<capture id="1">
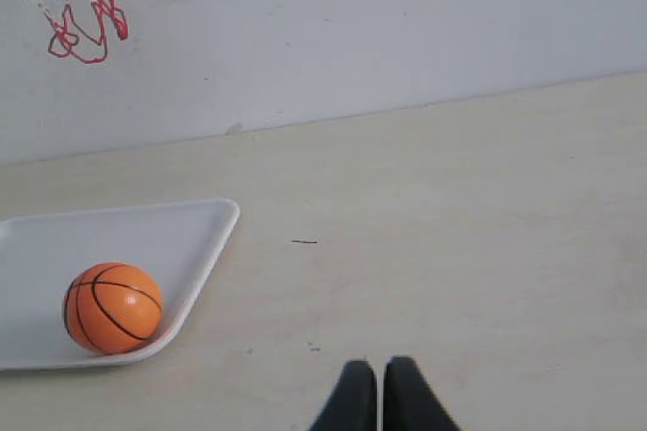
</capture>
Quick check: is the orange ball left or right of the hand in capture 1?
left
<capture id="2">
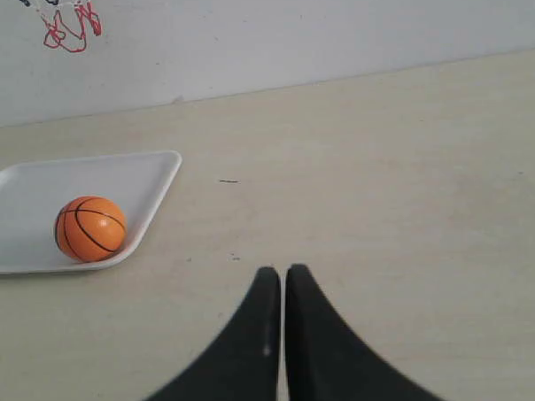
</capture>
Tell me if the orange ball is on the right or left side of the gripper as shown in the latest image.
left
